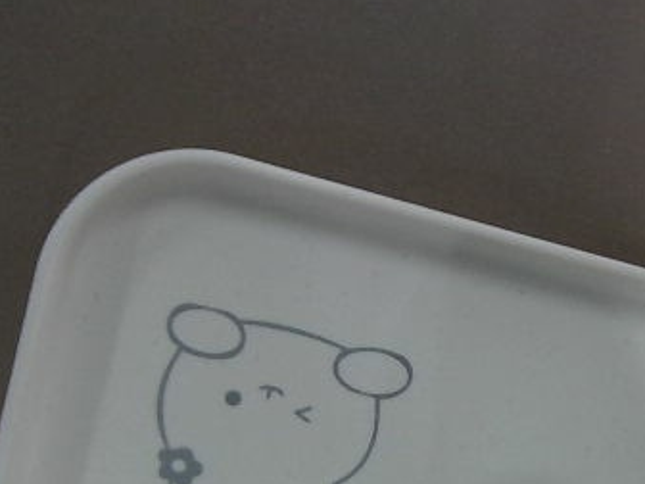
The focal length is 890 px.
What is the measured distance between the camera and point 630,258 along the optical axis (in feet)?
0.768

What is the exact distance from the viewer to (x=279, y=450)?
22.6 cm

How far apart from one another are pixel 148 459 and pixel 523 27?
145 mm

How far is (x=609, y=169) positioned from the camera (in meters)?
0.232

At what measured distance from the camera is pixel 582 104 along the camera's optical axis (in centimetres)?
23.0

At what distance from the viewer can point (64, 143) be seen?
22.0 cm

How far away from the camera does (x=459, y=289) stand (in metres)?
0.227

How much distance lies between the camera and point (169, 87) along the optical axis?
22.1 cm

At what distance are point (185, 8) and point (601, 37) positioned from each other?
0.349 ft

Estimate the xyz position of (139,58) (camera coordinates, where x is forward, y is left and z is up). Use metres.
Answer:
(0.220, 0.045, 0.045)

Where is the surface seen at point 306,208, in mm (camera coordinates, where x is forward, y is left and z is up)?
(221, 4, 8)

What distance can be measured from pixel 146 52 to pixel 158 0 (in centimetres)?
1.3

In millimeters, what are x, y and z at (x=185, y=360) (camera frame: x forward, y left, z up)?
(222, 34, -30)

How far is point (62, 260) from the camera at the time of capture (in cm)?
21.6

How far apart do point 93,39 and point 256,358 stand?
0.288 ft

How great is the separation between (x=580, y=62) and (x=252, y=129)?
0.087 m

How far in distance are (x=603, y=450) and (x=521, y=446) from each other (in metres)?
0.023

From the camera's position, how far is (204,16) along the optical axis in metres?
0.221
